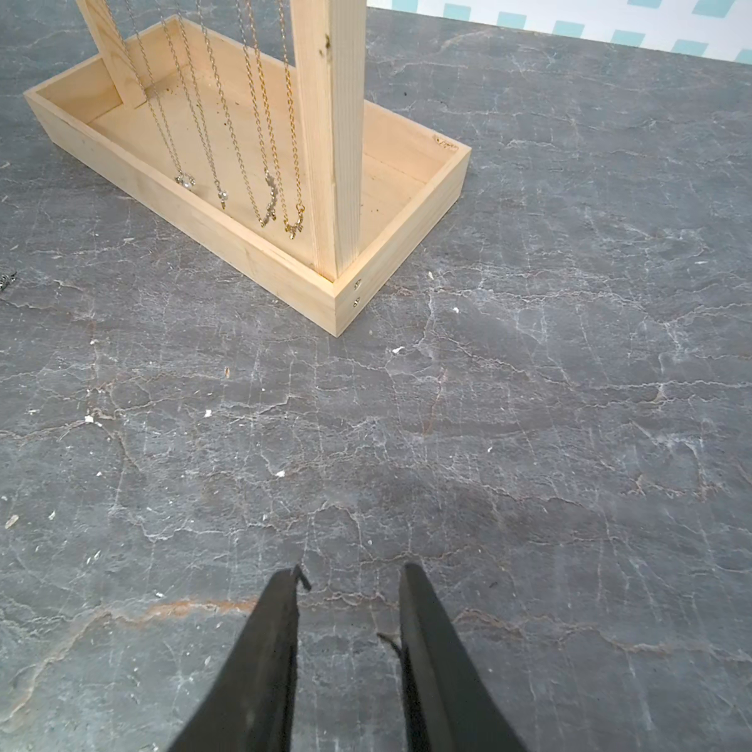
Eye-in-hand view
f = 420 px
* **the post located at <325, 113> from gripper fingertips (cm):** 16
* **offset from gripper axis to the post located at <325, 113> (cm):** left 1, then up 10
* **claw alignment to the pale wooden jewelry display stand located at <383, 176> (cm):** right 3, then up 6
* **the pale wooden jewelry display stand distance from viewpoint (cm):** 33
